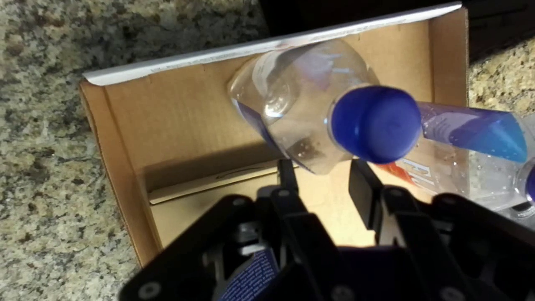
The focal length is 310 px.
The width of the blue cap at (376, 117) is 3.4 centimeters.
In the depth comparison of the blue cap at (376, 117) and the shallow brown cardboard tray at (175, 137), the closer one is the blue cap.
